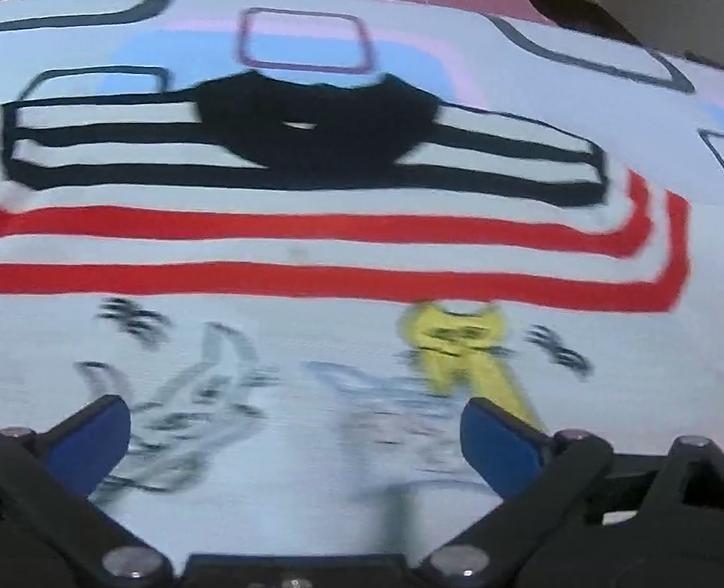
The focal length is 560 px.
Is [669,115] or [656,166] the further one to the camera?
[669,115]

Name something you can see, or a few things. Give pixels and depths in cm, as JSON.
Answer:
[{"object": "sheet", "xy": [535, 42], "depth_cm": 48.6}]

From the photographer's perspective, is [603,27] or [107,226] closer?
[107,226]

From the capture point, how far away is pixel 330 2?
0.463m

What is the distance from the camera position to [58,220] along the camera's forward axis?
23.0 cm

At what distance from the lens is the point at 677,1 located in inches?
87.52

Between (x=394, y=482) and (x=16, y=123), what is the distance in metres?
0.280

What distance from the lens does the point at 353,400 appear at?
20.2cm

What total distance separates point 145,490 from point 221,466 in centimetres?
2.7

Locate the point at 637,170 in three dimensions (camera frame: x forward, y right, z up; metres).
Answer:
(0.360, 0.202, 0.087)

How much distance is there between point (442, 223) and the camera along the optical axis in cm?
27.6

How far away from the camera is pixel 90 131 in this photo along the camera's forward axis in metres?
0.276

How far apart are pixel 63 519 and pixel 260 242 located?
191 mm

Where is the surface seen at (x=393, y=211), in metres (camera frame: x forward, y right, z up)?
(0.276, 0.016, 0.041)

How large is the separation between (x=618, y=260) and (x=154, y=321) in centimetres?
23.6

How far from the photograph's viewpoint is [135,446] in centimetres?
17.6

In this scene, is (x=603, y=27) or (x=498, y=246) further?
(x=603, y=27)

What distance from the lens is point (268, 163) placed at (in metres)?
0.285
